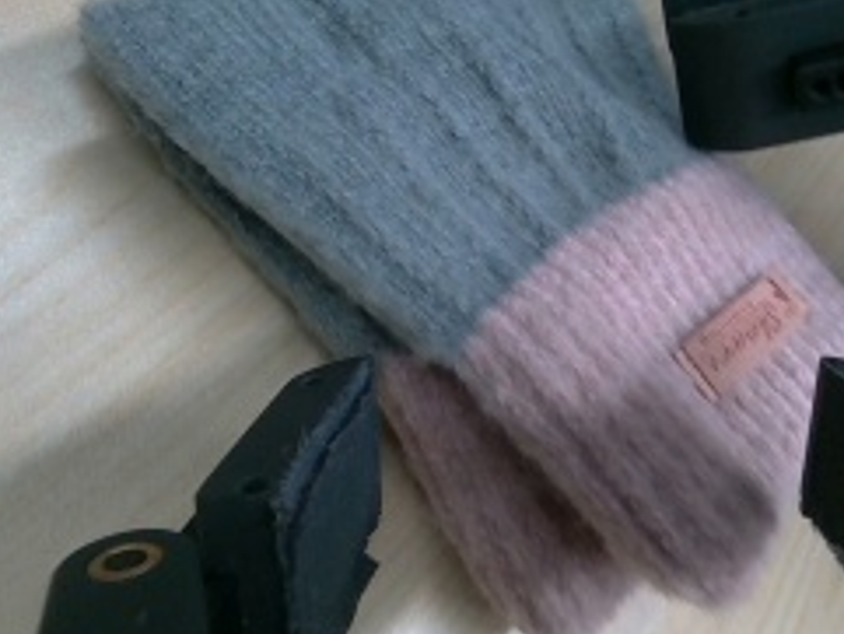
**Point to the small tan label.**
(x=744, y=334)

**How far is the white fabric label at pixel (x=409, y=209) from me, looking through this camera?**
I can't answer that: there isn't a white fabric label in the photo.

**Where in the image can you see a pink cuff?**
(x=628, y=418)

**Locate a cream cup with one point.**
I don't see the cream cup anywhere in the frame.

